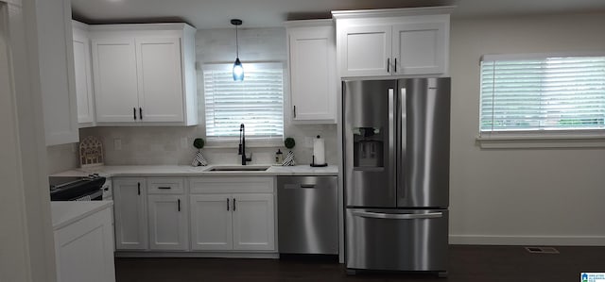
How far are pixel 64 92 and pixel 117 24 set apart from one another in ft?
6.27

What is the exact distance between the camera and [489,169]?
3.98m

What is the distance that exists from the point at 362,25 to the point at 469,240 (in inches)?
96.9

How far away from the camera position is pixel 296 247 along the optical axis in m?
3.61

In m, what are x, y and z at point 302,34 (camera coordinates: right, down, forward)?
(0.00, -1.00, 3.64)

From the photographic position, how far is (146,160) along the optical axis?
425 cm

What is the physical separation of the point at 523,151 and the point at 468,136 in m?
0.56

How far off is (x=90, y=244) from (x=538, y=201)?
399 cm

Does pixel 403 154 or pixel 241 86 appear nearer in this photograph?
pixel 403 154

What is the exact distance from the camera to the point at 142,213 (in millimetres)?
3703

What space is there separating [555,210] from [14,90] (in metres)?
4.50

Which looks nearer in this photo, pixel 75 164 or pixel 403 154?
pixel 403 154

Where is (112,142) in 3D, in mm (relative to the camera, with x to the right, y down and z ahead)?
(-2057, 21, 4238)

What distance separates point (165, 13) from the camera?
360cm

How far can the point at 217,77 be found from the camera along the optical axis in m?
4.16

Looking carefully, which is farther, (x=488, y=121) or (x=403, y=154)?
(x=488, y=121)

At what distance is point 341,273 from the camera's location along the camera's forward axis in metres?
3.38

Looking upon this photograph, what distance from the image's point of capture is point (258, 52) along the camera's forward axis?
4090mm

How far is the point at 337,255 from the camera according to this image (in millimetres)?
3629

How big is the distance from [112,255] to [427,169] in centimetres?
237

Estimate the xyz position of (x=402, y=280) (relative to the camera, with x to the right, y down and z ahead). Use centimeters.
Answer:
(82, 116, 323)
